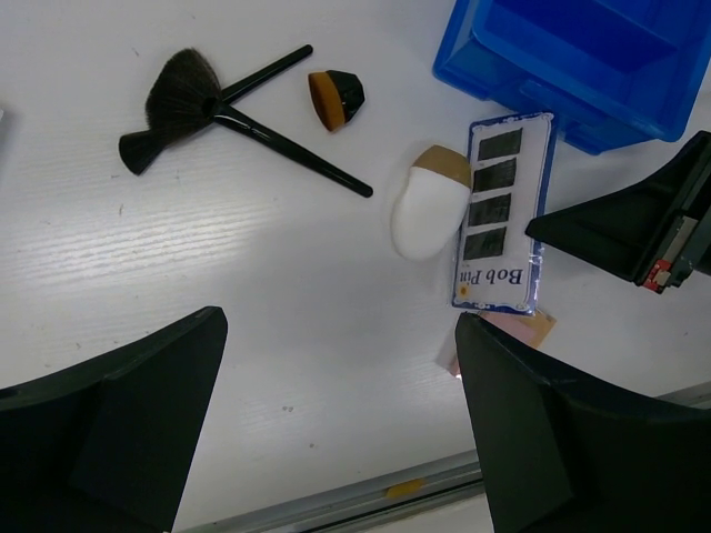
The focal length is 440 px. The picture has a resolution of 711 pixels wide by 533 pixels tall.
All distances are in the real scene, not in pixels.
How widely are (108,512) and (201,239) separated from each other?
0.29m

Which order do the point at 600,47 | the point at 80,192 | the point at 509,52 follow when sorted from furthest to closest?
the point at 600,47 → the point at 80,192 → the point at 509,52

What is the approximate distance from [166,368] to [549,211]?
0.40 metres

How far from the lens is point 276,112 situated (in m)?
0.36

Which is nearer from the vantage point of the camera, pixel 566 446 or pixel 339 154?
pixel 566 446

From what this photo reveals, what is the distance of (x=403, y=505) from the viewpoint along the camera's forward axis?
409mm

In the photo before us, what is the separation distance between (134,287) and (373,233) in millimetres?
199

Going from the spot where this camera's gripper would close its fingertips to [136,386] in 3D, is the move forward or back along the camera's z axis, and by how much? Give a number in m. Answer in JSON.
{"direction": "back", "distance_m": 0.057}

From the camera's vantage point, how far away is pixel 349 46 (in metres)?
0.37

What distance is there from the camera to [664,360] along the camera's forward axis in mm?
460

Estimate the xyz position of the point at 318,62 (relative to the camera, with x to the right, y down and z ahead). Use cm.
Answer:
(-3.1, -17.3, 36.2)

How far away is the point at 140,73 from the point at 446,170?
0.25 m

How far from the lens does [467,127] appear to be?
15.52 inches

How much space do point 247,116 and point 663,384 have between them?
49.8 centimetres

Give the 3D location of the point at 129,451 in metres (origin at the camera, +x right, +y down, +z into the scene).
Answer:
(-0.047, 0.038, 0.090)

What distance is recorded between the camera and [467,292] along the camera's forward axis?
37.1 cm

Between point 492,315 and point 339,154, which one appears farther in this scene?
point 492,315

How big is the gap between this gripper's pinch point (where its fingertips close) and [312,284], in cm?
22.6

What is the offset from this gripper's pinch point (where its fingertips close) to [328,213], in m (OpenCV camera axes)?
(-0.017, -0.065, 0.223)

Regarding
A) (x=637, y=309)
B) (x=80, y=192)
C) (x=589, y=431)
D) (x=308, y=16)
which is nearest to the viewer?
(x=589, y=431)

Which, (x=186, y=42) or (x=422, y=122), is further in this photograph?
(x=422, y=122)

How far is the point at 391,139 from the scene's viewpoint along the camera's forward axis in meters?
0.38

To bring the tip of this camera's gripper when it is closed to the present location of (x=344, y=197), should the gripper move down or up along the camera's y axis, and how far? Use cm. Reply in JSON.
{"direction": "up", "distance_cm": 8.0}

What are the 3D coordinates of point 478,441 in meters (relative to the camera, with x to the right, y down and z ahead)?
(0.034, 0.048, 0.122)

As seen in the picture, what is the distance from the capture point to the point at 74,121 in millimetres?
326

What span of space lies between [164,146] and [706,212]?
0.37 meters

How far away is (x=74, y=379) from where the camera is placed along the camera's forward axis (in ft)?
0.28
